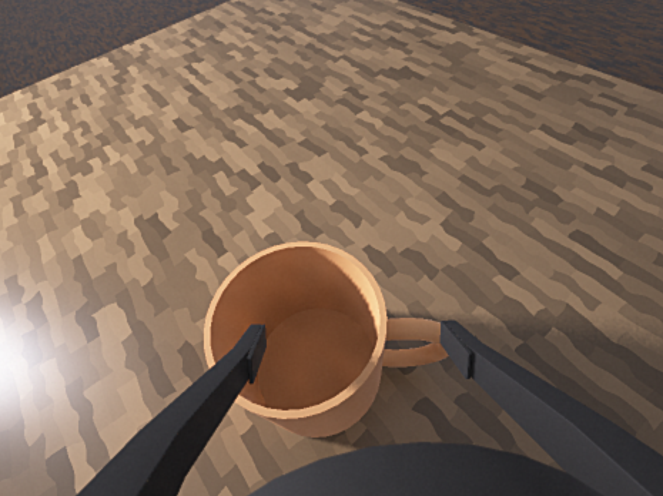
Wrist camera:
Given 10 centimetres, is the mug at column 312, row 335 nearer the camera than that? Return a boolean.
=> false
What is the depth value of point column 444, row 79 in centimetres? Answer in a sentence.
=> The estimated depth of point column 444, row 79 from the camera is 38.8 centimetres.
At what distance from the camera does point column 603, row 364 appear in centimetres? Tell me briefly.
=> The camera depth at point column 603, row 364 is 20.7 centimetres.
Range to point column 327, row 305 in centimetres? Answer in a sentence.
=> From the look of it, point column 327, row 305 is 23.4 centimetres from the camera.
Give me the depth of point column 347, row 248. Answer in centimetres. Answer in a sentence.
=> The distance between the lens and point column 347, row 248 is 27.1 centimetres.
